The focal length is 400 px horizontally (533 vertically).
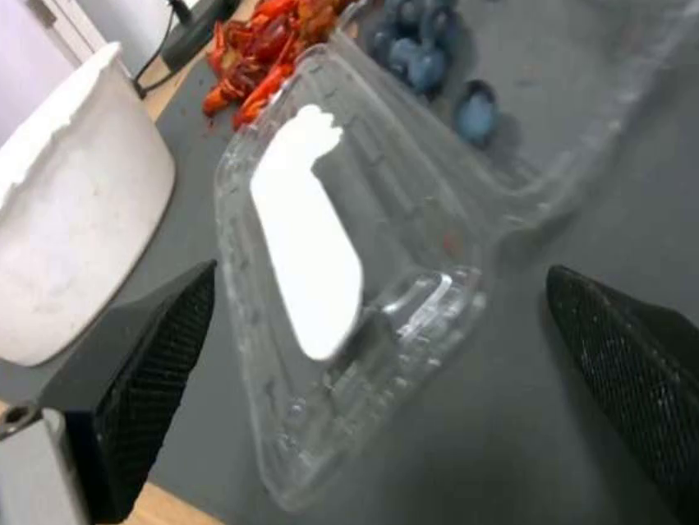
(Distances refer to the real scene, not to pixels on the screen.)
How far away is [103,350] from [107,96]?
0.903 ft

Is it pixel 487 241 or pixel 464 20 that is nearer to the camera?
pixel 487 241

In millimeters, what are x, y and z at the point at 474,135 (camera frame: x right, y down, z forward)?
(59, -45, 188)

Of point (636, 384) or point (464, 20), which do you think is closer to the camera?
point (636, 384)

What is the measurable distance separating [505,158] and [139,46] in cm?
108.5

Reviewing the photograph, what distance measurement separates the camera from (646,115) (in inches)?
5.84

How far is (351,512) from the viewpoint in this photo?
0.136 meters

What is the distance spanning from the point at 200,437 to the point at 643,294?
187mm

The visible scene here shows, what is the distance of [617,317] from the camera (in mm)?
93

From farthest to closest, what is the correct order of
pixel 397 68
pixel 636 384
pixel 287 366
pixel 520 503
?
pixel 397 68 → pixel 287 366 → pixel 520 503 → pixel 636 384

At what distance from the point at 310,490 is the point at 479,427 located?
65 millimetres

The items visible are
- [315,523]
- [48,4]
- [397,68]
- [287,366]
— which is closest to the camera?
[315,523]

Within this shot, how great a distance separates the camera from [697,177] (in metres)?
0.128

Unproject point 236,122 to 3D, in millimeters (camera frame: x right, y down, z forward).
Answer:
(-102, -94, 354)

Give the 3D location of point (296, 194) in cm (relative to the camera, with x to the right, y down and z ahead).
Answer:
(-2.7, -2.6, 20.5)

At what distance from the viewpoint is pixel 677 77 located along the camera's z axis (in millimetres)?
149

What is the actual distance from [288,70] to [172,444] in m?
0.244

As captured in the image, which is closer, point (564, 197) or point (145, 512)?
point (564, 197)

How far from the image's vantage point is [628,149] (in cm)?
14.6

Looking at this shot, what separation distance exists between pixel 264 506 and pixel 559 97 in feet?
0.590

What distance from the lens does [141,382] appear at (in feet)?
0.273

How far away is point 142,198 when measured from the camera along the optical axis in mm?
329

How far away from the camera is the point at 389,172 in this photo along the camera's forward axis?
20.7cm
